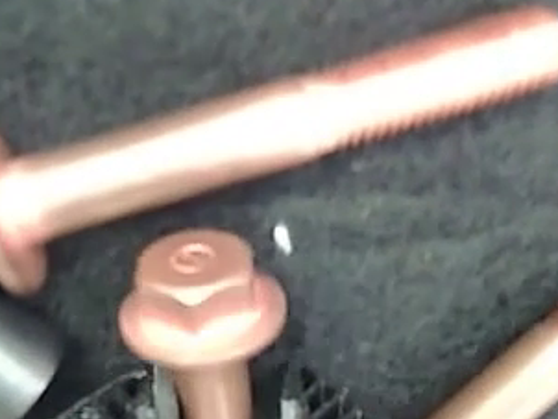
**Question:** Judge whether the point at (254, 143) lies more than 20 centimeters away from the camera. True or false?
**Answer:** False

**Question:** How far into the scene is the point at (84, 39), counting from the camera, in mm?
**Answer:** About 100 millimeters

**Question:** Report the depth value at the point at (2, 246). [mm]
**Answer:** About 97 millimeters

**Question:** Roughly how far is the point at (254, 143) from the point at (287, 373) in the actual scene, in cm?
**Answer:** About 3.8 centimeters

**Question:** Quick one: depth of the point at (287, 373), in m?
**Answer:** About 0.119 meters

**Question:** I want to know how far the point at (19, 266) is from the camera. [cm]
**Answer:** About 9.9 centimeters

